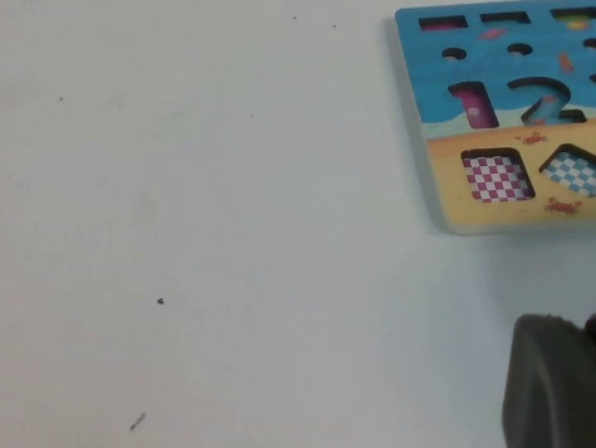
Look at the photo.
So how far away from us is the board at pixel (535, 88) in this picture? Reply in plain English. That's 37 cm.
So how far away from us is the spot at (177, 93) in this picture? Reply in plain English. That's 38 cm.
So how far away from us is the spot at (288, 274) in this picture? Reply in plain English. That's 29 cm.
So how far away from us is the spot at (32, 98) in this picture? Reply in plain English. That's 39 cm.
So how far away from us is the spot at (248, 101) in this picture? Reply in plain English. That's 38 cm.
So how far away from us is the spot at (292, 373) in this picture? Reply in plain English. That's 26 cm.
